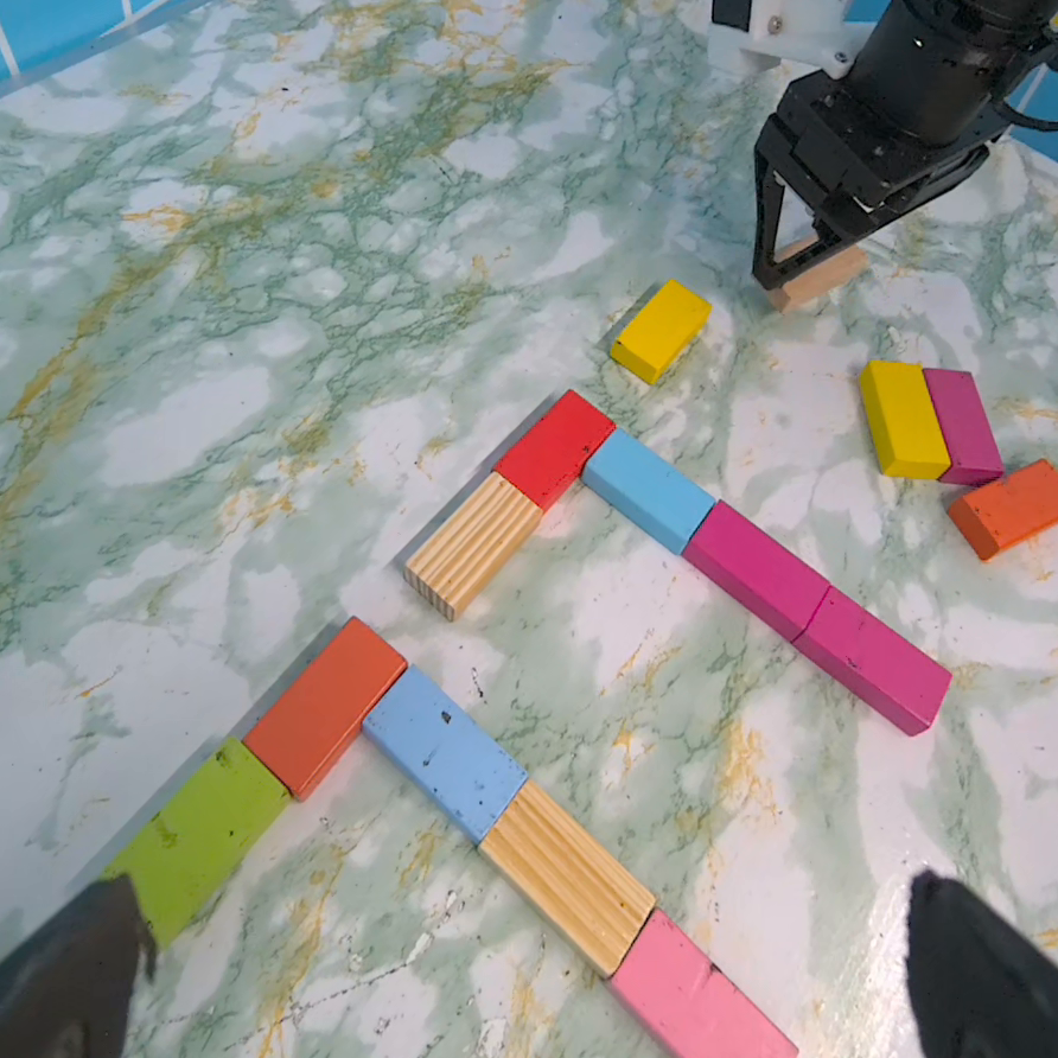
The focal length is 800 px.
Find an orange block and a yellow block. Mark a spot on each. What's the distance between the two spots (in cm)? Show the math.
Orange block: at (1019, 507), depth: about 39.5 cm
Yellow block: at (900, 413), depth: about 41.5 cm
Gap across the image: about 6.6 cm
Depth gap = 41.5 - 39.5 = 2.0 cm
Total distance = sqrt(gap across the image^2 + depth gap^2) = sqrt(6.6^2 + 2.0^2) = 6.9 cm
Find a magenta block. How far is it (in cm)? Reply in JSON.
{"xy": [853, 645], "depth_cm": 34.4}
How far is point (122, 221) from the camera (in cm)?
43.2
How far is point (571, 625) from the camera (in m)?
0.349
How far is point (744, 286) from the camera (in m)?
0.469
